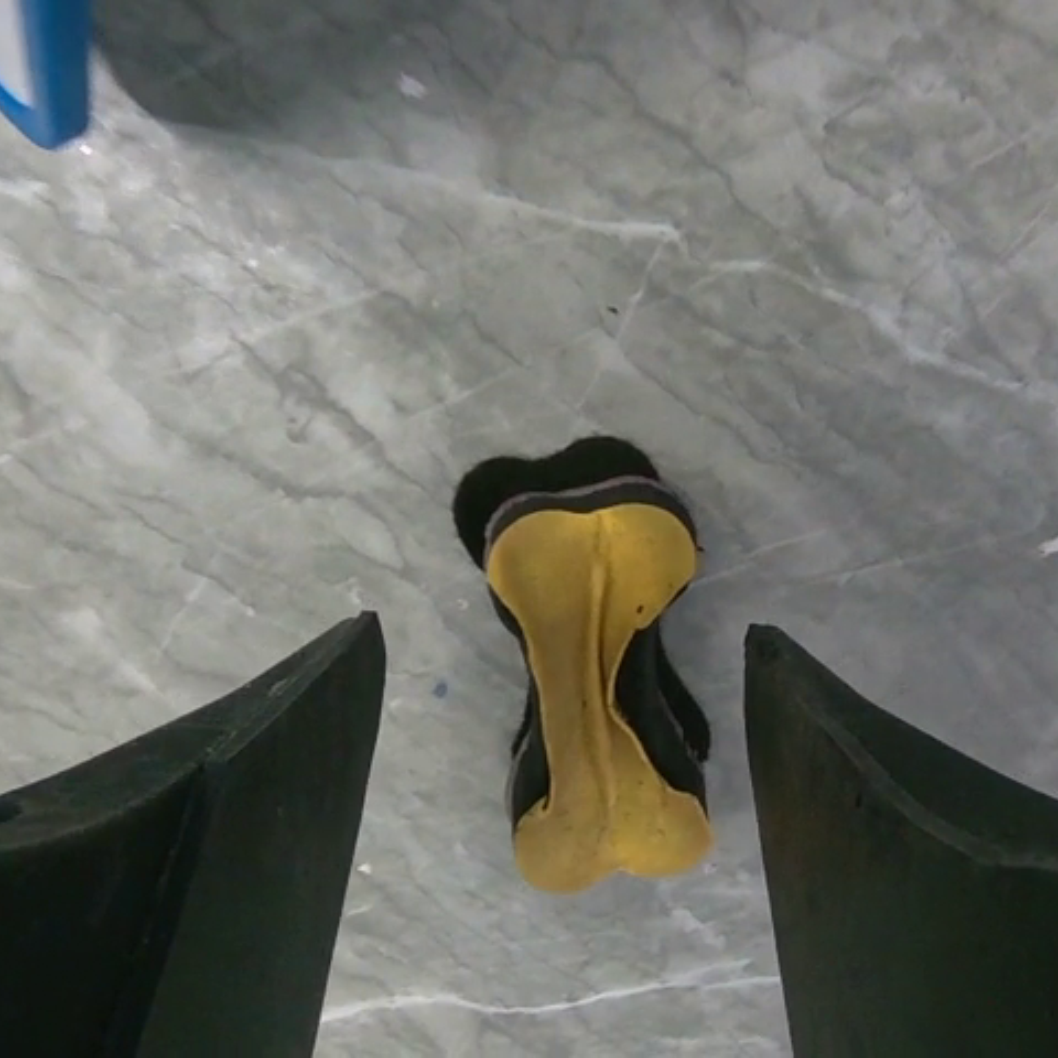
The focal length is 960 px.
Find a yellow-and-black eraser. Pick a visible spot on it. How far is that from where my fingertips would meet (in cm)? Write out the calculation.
Where the fingertips would meet: pixel (557, 645), depth ≈ 14.9 cm
Yellow-and-black eraser: pixel (596, 684), depth ≈ 15.2 cm
Ahead = object depth − fingertip depth = 15.2 − 14.9 = 0.3 cm
Right of the fingertips ≈ 0.6 cm
Down from the fingertips ≈ 0.7 cm
Distance = √(ahead² + right² + down²) = √(0.3² + 0.6² + 0.7²) = 1.0 cm
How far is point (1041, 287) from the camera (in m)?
0.15
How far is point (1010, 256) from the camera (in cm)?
14.7
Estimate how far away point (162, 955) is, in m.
0.07
